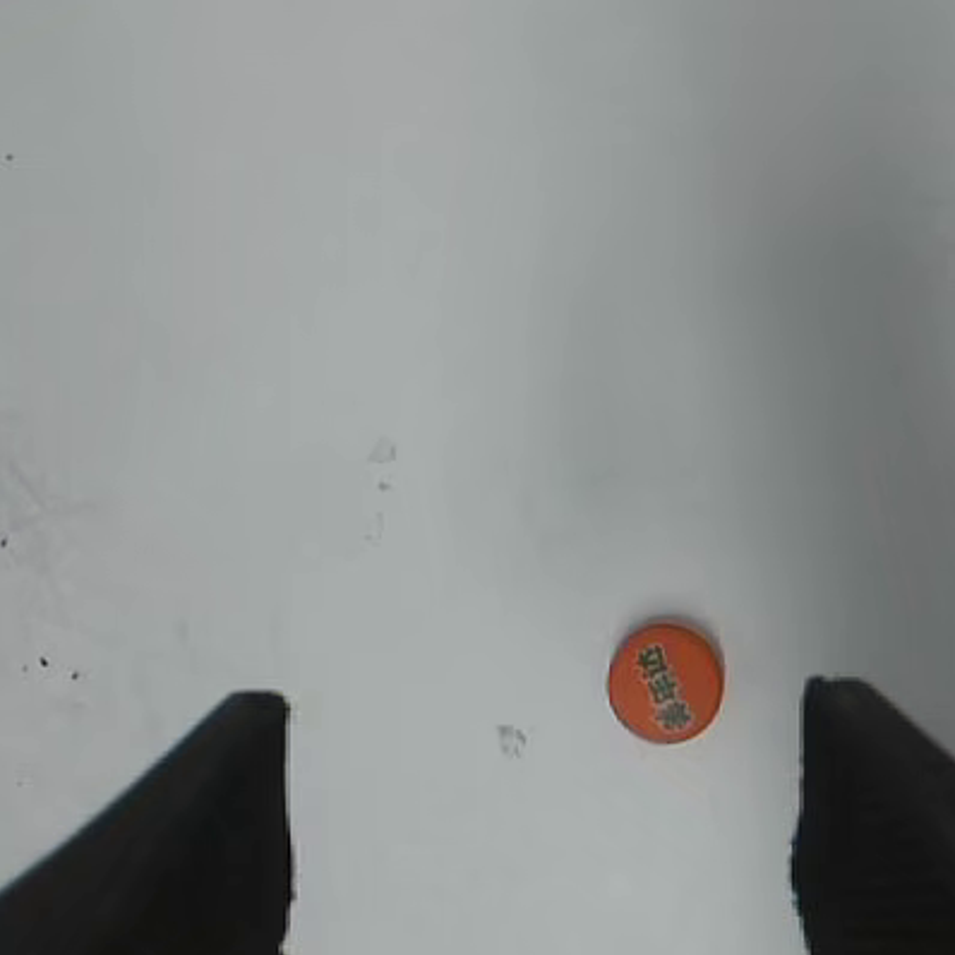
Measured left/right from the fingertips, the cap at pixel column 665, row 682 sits 3 centimetres to the right.
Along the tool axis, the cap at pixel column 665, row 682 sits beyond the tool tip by 15 centimetres.
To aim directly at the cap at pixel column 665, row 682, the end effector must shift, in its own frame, down.
